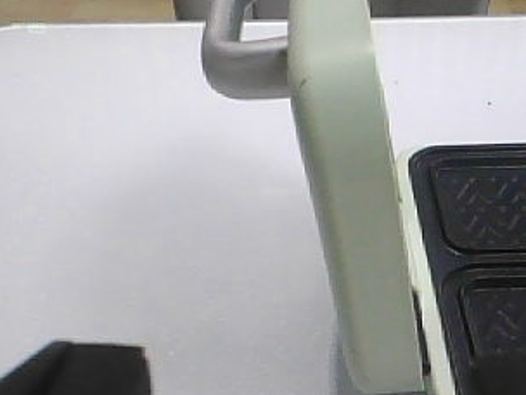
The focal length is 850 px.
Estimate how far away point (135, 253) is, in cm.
59.4
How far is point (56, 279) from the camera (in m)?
0.57
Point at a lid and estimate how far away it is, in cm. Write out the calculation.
Pixel: (333, 59)
Opposite edges: (301, 146), (386, 132)
Apparent span = √((386 - 301)² + (146 - 132)²) = 86 px
Physical span ≈ 3.0 cm
Distance from the camera = focal length × physical span / apparent span = 850 × 3.0 / 86 = 29.7 cm
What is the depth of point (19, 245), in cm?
60.3
